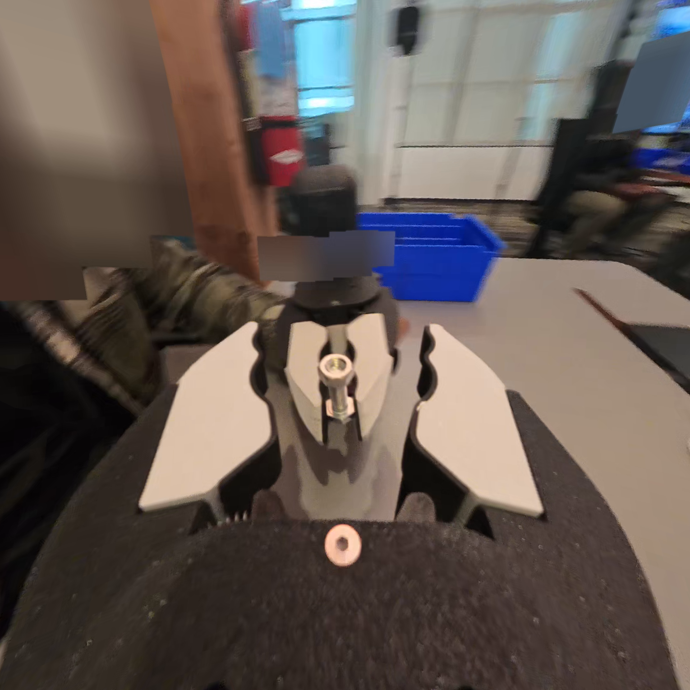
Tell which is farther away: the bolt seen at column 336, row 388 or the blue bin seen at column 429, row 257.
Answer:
blue bin
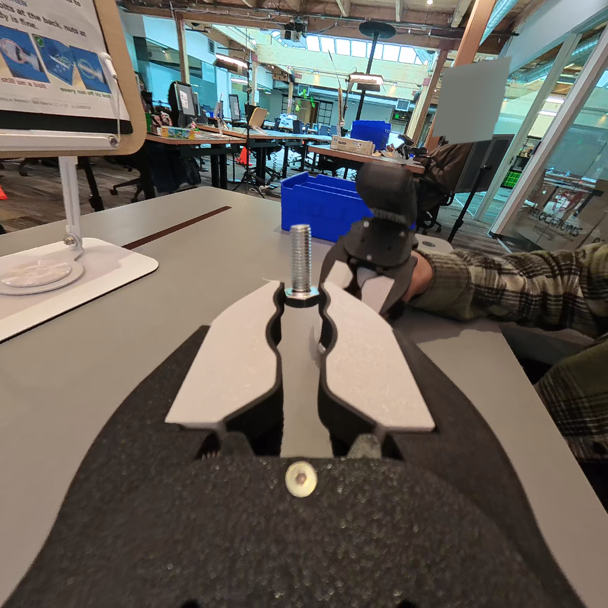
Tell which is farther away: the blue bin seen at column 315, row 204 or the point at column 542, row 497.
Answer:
blue bin seen at column 315, row 204
